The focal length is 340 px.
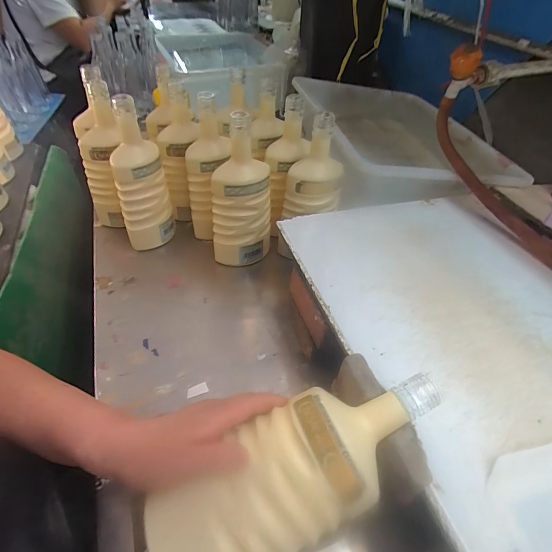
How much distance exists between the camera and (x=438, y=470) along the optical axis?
29.3cm

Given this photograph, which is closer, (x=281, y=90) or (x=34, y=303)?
(x=34, y=303)

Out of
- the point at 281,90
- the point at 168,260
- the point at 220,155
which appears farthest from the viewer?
the point at 281,90

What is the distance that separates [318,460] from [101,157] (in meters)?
0.546

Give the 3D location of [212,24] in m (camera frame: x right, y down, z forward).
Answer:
(-0.209, -0.827, 1.120)

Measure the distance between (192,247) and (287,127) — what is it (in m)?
0.283

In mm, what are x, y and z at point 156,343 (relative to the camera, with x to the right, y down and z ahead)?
(-176, 100, 502)

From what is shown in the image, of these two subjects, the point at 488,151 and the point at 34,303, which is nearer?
the point at 34,303

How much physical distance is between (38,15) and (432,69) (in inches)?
49.58

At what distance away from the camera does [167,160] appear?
602 millimetres

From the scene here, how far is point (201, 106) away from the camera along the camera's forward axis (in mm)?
529

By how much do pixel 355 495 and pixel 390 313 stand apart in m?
0.218

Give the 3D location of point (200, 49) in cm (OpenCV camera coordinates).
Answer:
(-25.4, -76.1, 114.0)

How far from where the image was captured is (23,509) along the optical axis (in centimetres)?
24.6

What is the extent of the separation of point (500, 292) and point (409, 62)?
2.824 ft

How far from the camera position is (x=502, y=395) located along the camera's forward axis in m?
0.347

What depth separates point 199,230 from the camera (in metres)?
0.650

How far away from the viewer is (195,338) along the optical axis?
1.677ft

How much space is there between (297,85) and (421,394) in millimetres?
758

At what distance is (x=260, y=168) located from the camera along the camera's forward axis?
0.533 meters

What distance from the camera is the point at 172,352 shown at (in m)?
0.490

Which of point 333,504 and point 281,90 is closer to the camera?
point 333,504

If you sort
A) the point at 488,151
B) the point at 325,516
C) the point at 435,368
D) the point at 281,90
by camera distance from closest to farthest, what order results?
the point at 325,516, the point at 435,368, the point at 488,151, the point at 281,90
